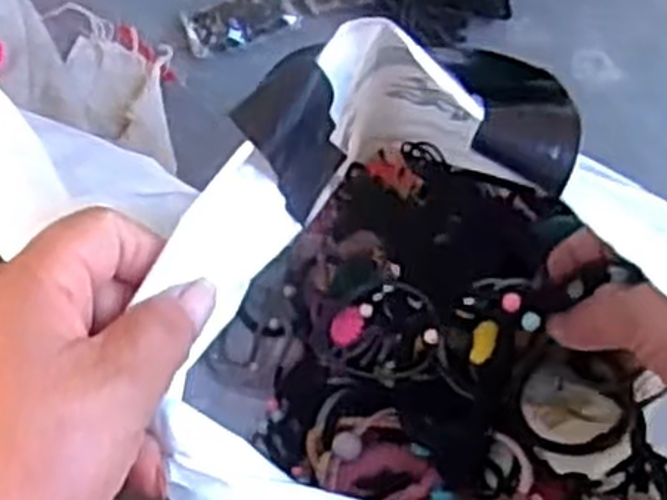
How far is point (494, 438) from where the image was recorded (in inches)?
19.50

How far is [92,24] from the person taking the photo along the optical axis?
2.009 ft

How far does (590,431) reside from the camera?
47.7 cm

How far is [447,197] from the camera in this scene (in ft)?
1.649

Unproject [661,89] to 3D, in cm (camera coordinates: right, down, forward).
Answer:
(19.9, -10.0, 64.9)

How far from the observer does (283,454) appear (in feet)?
1.764

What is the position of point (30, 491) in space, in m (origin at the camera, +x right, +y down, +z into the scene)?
(-0.073, 0.058, 0.238)

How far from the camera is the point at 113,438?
0.254 meters

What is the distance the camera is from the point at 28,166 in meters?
0.457

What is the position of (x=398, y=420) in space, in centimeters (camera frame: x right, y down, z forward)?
(2.8, 8.0, 48.4)

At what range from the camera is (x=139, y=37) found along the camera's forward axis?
2.002ft

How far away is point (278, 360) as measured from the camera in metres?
0.561
